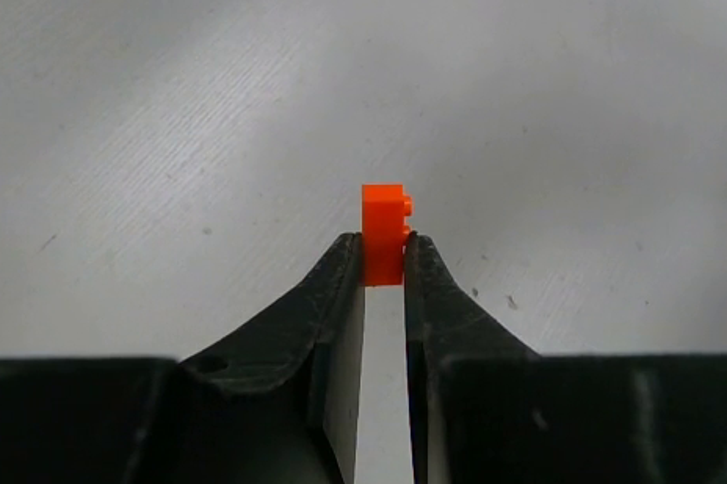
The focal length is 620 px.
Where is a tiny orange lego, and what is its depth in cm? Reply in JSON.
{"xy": [386, 216], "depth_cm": 14.4}
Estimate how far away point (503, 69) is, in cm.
47.0
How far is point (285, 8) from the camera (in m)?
0.421
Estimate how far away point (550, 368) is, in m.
0.034
